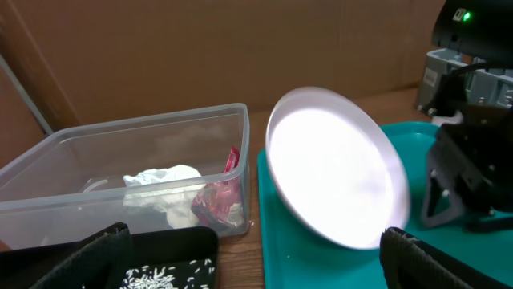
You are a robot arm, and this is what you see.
**Robot, how far forward along the gripper's pointing direction is the white plate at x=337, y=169 from your fingertips? No need to be exact. Answer in a sentence.**
The forward distance from the fingertips along the gripper's pointing direction to the white plate is 17 cm.

**The white plate, left or right of the fingertips, and how much? No need to be exact. Answer in a sentence.**
The side-to-side move that centers the gripper on the white plate is 9 cm right.

**How much more forward travel do the fingers need to be level with the teal tray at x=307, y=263? No need to be exact. Answer in a sentence.**
Along where the gripper points, the separation between its tips and the teal tray is 11 cm.

**How much should the claw move across and up or down to aim at the teal tray? No need to be exact. Answer in a sentence.**
The sideways and vertical offset from the gripper's axis to the teal tray is 5 cm right and 15 cm down.

